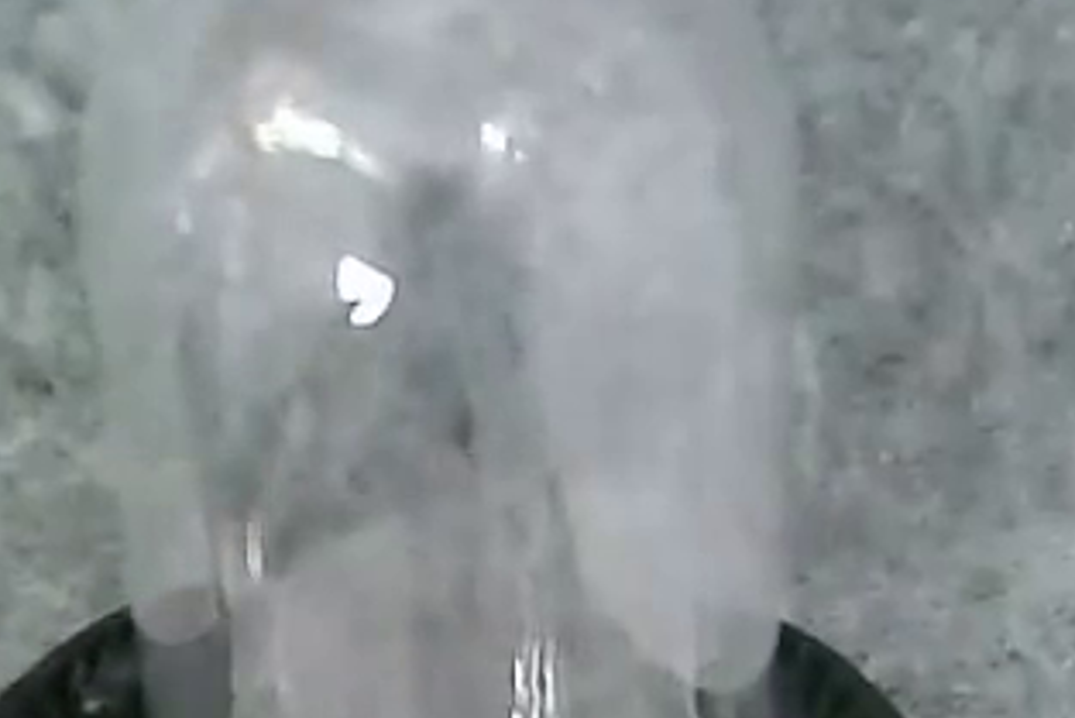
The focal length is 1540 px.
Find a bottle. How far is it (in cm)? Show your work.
Location: (437, 194)
Opposite edges: (108, 398), (784, 398)
Size in the image = 784 - 108 = 676 px
Physical size ≈ 5.2 cm
Distance = focal length × physical size / size in the image = 1540 × 5.2 / 676 = 11.8 cm
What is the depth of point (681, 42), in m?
0.110
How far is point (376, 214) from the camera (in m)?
0.110
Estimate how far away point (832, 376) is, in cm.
12.5
